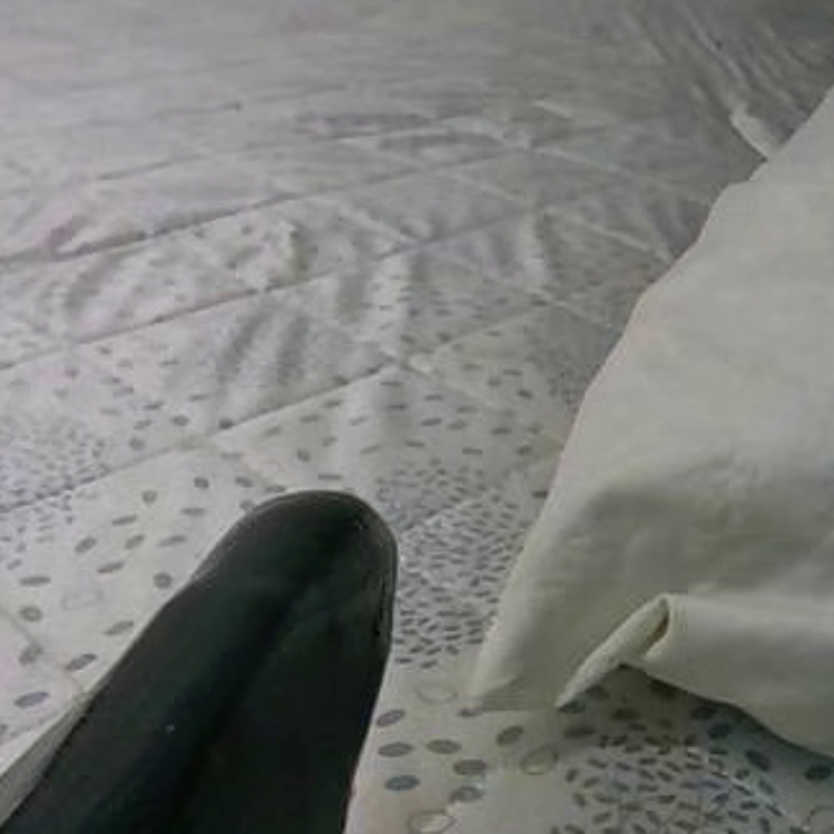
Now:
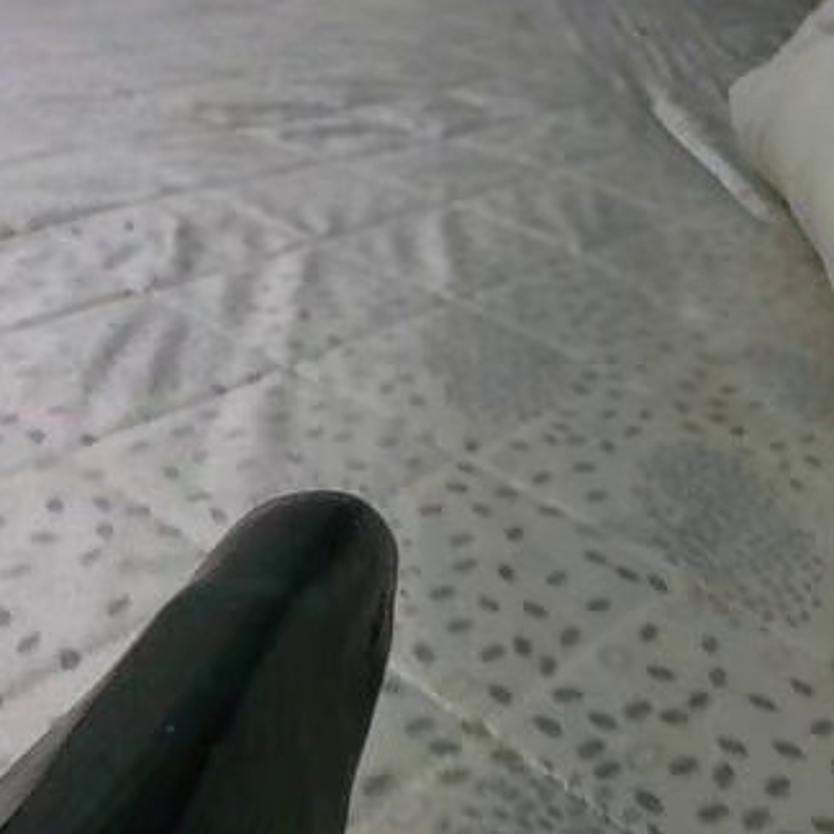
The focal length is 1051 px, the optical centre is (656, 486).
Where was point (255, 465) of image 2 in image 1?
[378, 450]
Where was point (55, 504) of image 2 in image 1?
[201, 481]
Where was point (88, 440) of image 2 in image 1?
[226, 424]
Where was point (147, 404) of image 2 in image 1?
[277, 393]
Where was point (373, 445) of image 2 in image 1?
[486, 433]
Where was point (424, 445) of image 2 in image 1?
[533, 434]
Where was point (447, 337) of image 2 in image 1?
[548, 335]
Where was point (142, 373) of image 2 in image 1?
[270, 365]
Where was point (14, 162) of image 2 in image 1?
[139, 171]
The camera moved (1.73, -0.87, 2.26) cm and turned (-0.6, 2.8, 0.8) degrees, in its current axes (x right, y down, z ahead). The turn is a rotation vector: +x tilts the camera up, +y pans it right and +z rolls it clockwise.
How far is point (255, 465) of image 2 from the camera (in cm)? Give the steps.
In image 1: (378, 450)
Lens distortion: small
With the camera's turn undone = (378, 450) rotated by (0.6, -2.8, -0.8) degrees = (322, 443)
Shift in x = 322 - 255 = 67 px
Pixels from centre = 322 - 656 = -334 px
Depth = (focal length * move right - pixels from centre * move ahead) / shift = (1051 * 1.73 - (-334) * 2.26) / 67 = (1818.23 - (-754.84)) / 67 = 2573.07 / 67 = 38.4 cm
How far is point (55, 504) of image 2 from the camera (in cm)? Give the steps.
In image 1: (201, 481)
Lens distortion: small
With the camera's turn undone = (201, 481) rotated by (0.6, -2.8, -0.8) degrees = (139, 477)
Shift in x = 139 - 55 = 84 px
Pixels from centre = 139 - 656 = -517 px
Depth = (focal length * move right - pixels from centre * move ahead) / shift = (1051 * 1.73 - (-517) * 2.26) / 84 = (1818.23 - (-1168.42)) / 84 = 2986.65 / 84 = 35.6 cm
